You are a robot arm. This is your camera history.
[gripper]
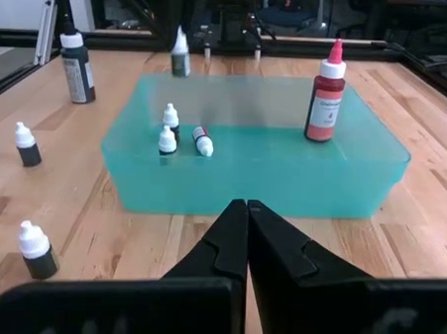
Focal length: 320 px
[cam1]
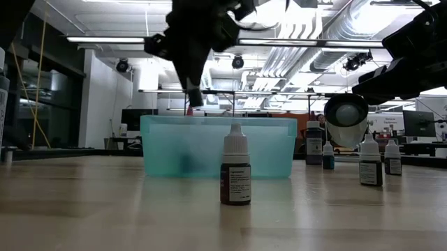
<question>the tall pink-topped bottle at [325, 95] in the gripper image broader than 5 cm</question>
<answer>No</answer>
